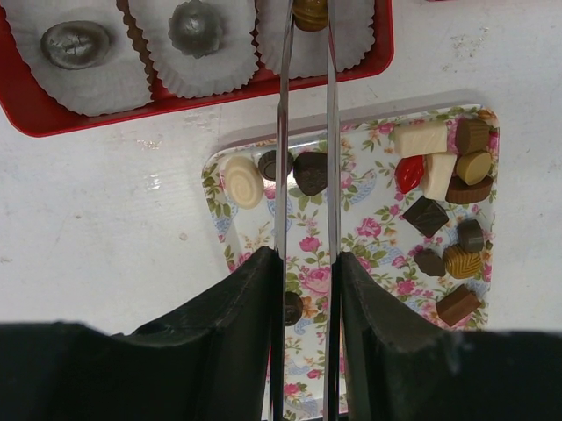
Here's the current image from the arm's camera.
To get the floral tray at (x=363, y=197) to the paper cup at (x=356, y=39), which way does it have to go in the frame: down or up?
Answer: up
To reach the red box at (x=33, y=118), which way would the floral tray at (x=363, y=197) need to slide across the image, right or left?
Answer: left
In the image, to move the red box at (x=33, y=118) to the floral tray at (x=363, y=197), is the direction down or up?
Answer: down
Imagine the robot picked up the floral tray at (x=363, y=197) and placed it at the red box at (x=33, y=118). Would it have moved the object closer to the camera or farther from the camera?
Answer: closer
Keeping the red box at (x=33, y=118) where it is, which way must the paper cup at (x=356, y=39) be moved to reach it, right or left?
Answer: left
Is it true that advancing the gripper 7 centimeters would make its fingertips undershoot the paper cup at (x=356, y=39)?
Answer: yes
